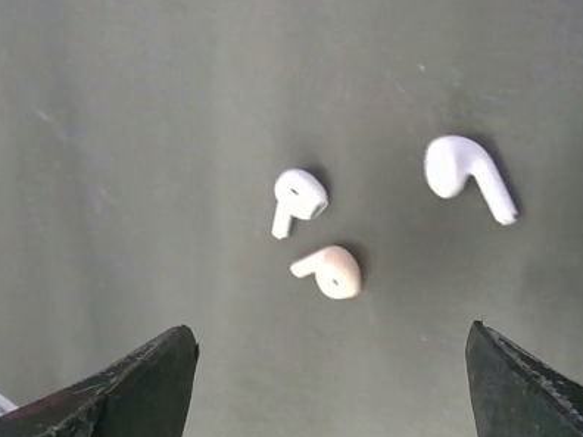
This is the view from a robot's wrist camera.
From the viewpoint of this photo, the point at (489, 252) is 17.0 centimeters away.
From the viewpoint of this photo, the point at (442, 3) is 16.6 centimeters away.
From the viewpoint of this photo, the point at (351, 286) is 19.7 centimeters away.
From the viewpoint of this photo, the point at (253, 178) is 23.0 centimeters away.
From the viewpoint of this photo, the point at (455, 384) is 18.7 centimeters away.
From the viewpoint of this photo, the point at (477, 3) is 15.9 centimeters away.
